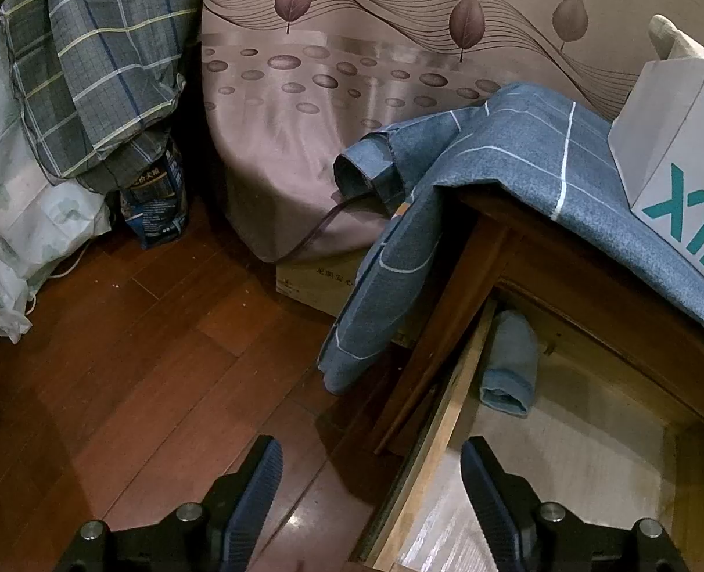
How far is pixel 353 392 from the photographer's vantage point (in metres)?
0.595

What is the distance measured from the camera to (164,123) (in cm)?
60.3

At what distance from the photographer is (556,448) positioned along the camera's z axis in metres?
0.288

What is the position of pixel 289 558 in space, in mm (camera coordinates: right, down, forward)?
(-96, 381, 394)

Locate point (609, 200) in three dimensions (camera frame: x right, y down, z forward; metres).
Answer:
(0.137, -0.053, 0.155)

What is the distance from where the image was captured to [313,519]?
1.445 feet

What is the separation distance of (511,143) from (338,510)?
1.675 feet

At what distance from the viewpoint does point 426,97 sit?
1.568 feet

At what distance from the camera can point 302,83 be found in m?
0.506

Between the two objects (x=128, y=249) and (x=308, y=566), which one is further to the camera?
(x=128, y=249)

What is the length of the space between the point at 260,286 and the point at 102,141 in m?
0.448

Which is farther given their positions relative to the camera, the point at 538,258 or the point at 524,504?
the point at 538,258

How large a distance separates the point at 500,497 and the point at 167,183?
2.633 ft

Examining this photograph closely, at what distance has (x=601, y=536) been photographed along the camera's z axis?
0.052m

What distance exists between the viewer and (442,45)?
420mm

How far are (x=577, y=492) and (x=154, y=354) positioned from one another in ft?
2.241

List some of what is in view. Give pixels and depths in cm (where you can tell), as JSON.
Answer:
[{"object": "rolled blue garment", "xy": [510, 365], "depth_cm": 29.9}, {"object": "wooden drawer", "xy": [452, 426]}, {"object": "nightstand", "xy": [609, 304], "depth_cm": 19.2}, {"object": "blue checked cloth", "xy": [492, 147], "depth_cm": 16.6}]

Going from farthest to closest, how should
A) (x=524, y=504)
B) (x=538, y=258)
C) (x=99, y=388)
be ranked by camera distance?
1. (x=99, y=388)
2. (x=538, y=258)
3. (x=524, y=504)
